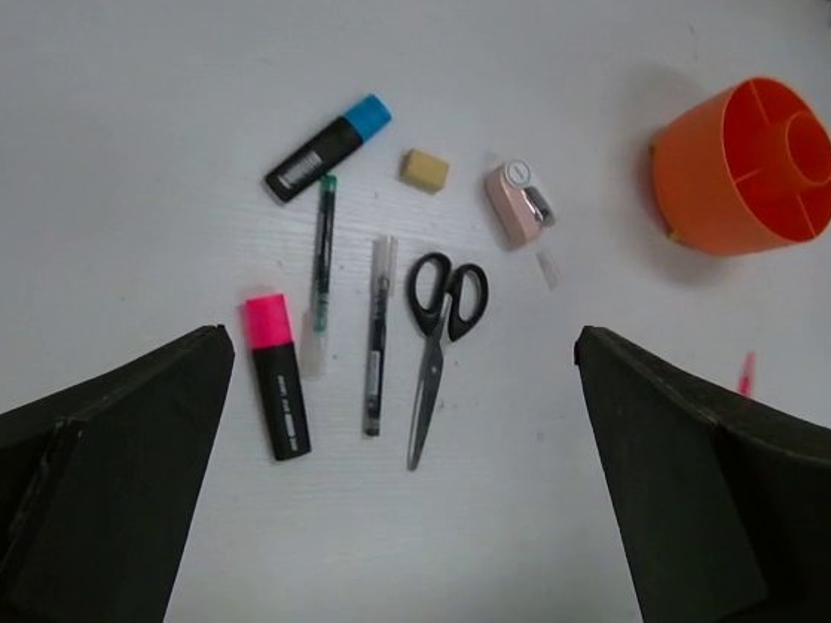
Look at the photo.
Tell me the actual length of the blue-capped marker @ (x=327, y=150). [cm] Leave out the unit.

10.8

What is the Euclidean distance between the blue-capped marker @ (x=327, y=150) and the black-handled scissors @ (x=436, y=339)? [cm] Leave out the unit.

15.6

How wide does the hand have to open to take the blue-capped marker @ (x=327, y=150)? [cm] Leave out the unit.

2.7

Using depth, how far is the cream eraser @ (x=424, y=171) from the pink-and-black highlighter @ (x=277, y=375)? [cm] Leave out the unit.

18.3

